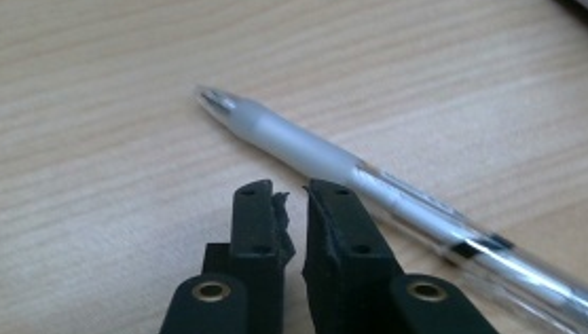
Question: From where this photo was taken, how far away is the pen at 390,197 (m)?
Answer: 0.126 m

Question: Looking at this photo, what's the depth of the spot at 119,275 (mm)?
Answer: 115 mm

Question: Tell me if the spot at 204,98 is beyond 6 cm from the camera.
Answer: yes

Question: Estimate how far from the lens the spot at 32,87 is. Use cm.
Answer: 14.4 cm

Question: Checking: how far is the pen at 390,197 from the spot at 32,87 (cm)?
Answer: 11.7 cm

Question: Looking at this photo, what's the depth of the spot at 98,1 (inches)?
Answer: 6.5 in

